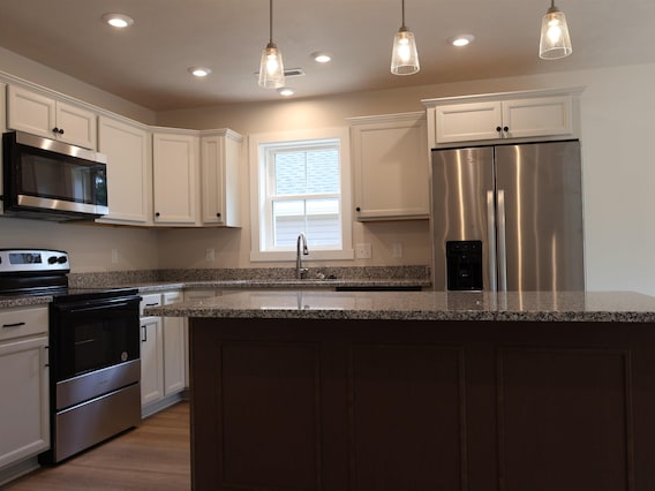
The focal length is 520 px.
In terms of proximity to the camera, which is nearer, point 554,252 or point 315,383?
point 315,383

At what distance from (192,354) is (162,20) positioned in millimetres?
2059

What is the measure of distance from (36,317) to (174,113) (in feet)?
8.78

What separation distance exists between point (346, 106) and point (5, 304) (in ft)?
9.80

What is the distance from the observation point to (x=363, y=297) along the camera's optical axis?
219 centimetres

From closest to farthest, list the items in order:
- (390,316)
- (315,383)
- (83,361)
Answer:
1. (390,316)
2. (315,383)
3. (83,361)

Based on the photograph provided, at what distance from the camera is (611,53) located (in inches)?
146

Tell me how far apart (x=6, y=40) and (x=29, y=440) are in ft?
7.97

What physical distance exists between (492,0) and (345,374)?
7.34ft

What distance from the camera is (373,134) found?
13.5 ft

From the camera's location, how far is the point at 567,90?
353 cm

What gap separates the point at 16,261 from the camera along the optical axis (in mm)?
3272

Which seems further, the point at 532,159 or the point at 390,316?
the point at 532,159

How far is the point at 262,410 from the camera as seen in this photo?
2042 millimetres

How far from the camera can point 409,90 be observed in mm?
4356

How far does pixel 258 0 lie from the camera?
286 centimetres

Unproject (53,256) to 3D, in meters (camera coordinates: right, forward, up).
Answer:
(-1.86, 3.57, -0.07)

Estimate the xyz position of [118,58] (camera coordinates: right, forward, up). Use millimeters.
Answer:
(-1454, 3641, 1302)

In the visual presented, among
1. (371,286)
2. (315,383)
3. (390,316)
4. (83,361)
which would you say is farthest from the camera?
(371,286)

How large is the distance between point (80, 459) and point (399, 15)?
3158mm

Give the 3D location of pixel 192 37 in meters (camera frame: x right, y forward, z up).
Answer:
(-0.86, 3.32, 1.32)

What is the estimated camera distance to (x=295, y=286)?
3942 mm

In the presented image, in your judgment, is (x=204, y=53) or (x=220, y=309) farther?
(x=204, y=53)
